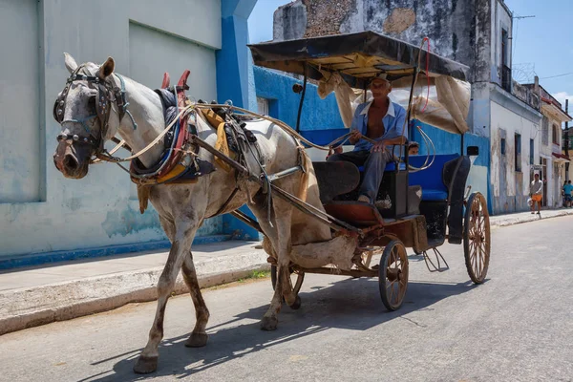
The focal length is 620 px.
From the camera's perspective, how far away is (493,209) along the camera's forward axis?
23719mm

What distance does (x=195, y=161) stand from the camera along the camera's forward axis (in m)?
4.26

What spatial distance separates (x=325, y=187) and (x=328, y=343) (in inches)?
72.2

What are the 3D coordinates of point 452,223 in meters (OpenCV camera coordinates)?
(1.89, 0.38, 7.06)

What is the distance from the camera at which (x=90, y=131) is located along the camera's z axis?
376cm

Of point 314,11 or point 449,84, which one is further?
point 314,11

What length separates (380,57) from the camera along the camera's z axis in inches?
222

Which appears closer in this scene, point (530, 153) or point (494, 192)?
point (494, 192)

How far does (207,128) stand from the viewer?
4676mm

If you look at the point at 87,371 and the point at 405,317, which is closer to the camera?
the point at 87,371

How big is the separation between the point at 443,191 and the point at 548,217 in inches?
712

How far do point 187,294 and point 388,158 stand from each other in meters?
2.76

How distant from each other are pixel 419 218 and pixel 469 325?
1528mm

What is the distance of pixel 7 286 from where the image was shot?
5930mm

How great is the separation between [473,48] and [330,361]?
70.3 ft

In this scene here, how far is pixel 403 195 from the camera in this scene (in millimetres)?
6105

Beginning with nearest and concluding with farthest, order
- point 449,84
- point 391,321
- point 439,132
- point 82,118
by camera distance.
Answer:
point 82,118 < point 391,321 < point 449,84 < point 439,132

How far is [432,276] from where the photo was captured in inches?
312

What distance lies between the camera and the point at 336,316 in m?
5.59

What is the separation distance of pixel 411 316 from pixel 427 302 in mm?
746

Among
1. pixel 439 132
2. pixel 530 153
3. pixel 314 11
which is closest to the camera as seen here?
pixel 439 132

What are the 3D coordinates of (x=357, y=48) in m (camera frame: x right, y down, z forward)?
(0.62, -1.25, 5.42)

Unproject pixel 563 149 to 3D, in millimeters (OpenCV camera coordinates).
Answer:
(20579, -3082, 45938)
